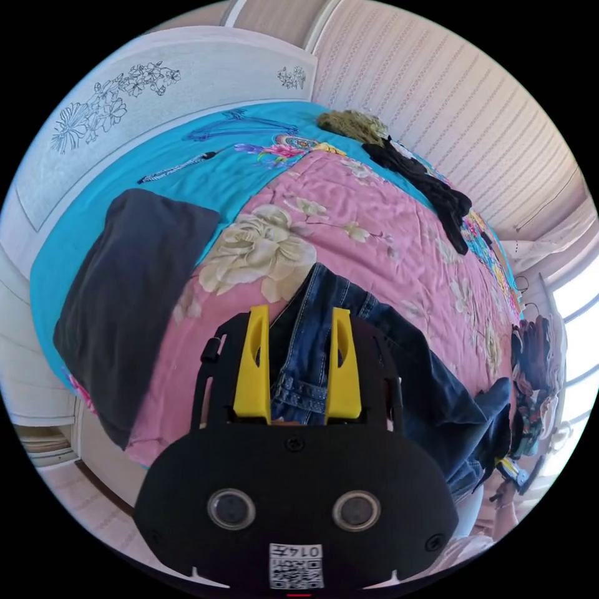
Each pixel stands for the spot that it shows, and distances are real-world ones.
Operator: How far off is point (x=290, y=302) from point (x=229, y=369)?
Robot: 4.8 inches
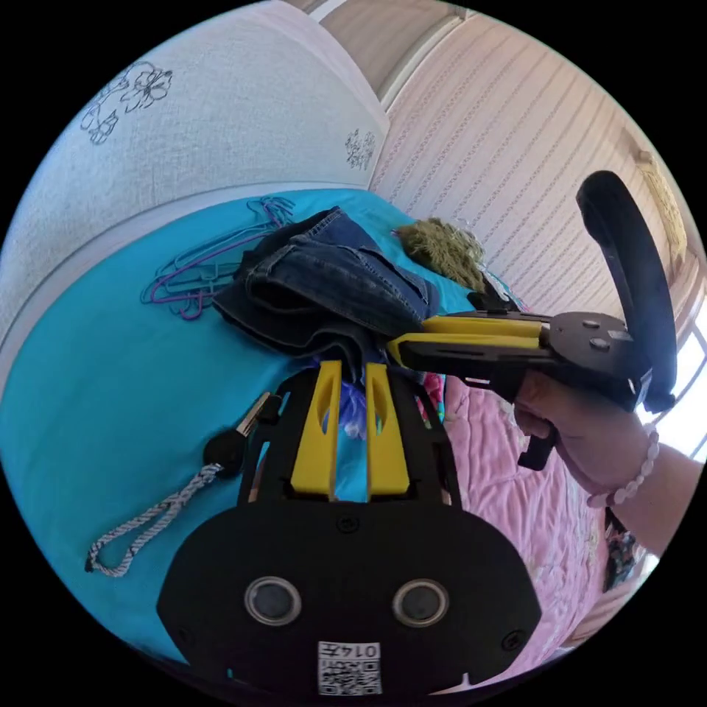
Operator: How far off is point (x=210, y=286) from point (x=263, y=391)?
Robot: 6.0 inches
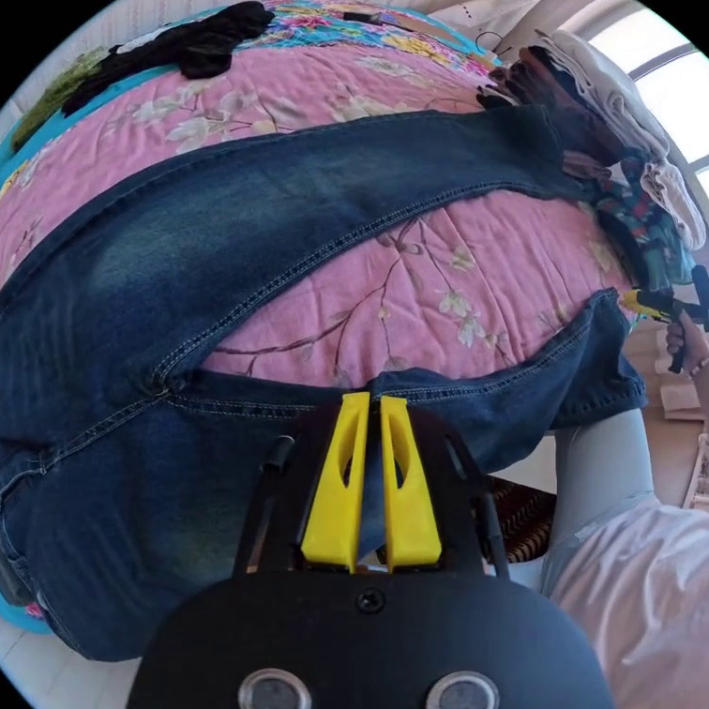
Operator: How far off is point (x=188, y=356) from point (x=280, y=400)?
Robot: 3.1 inches
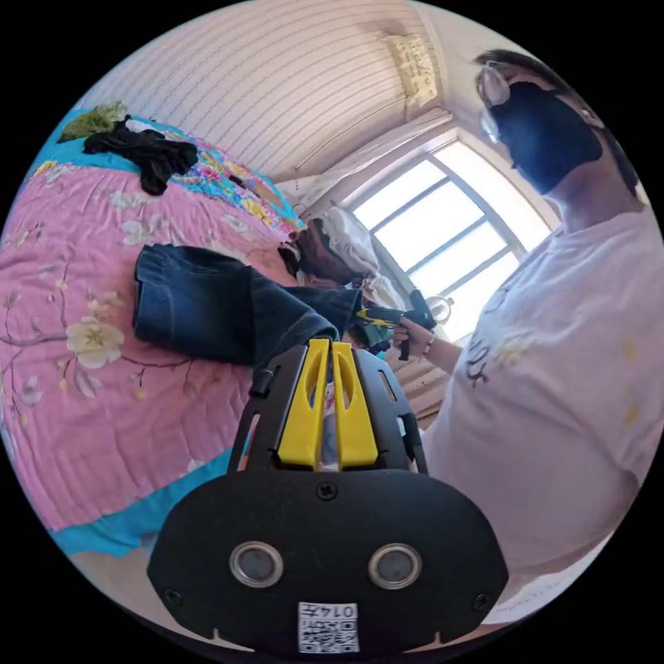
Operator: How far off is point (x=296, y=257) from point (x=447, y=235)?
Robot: 65.6 inches
